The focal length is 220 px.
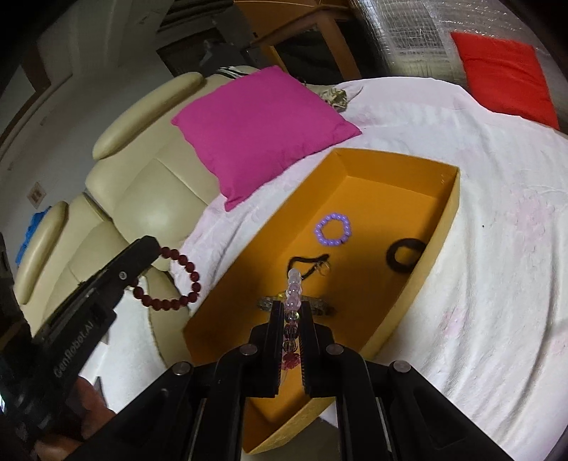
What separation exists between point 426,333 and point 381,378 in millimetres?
145

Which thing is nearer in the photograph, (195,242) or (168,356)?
(168,356)

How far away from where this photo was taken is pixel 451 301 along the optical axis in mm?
170

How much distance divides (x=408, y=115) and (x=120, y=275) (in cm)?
65.1

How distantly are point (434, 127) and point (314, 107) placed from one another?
1.005 ft

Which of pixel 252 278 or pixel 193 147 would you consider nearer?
pixel 252 278

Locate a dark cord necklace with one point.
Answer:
(307,263)

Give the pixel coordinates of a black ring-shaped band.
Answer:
[405,255]

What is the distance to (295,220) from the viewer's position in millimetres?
322

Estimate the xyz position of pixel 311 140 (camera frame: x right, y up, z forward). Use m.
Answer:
(0.058, 0.261, 0.472)

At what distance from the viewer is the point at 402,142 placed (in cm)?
36.8

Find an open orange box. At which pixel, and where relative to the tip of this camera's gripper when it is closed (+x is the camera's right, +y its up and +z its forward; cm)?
(443, 227), offset (15.3, 5.9, 4.5)

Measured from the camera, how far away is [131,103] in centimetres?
206.3

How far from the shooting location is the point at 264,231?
0.979ft

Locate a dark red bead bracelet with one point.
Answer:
(177, 279)

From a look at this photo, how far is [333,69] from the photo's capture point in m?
0.70

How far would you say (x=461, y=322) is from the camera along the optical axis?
15.3 centimetres

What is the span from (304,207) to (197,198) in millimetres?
357

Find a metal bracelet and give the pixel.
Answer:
(319,307)

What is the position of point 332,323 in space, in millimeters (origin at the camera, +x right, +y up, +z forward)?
(49, -80, 227)

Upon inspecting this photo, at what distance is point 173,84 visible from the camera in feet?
1.82

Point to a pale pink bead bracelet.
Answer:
(293, 294)

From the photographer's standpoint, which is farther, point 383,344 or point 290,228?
point 290,228
